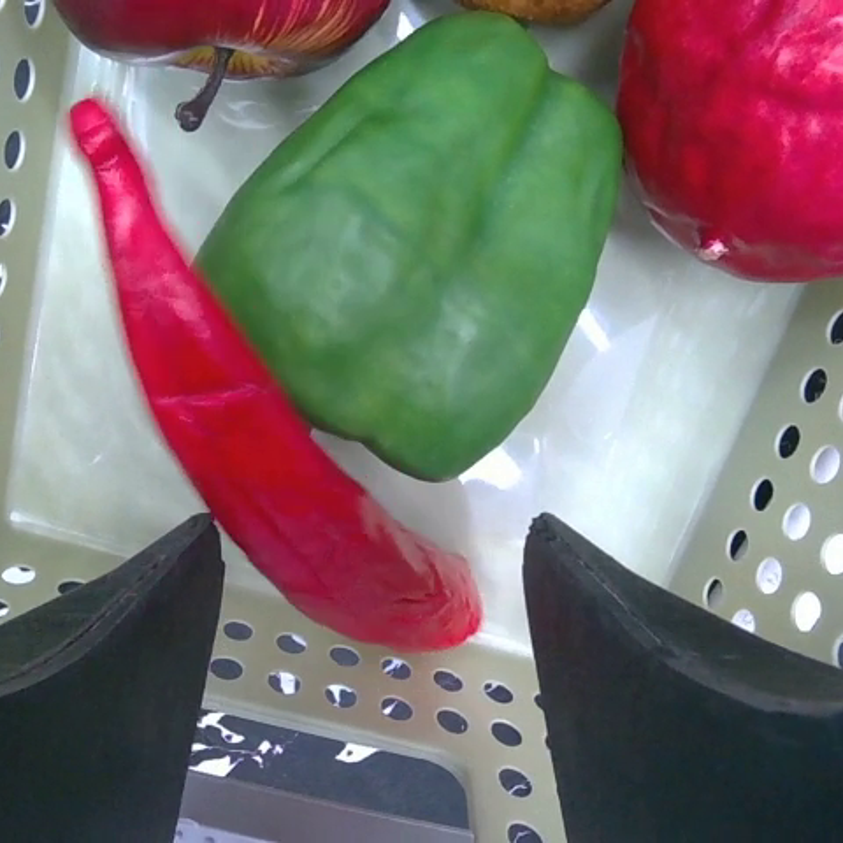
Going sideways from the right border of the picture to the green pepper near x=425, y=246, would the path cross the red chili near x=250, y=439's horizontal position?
no
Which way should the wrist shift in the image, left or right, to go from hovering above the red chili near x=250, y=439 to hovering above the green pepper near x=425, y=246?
right
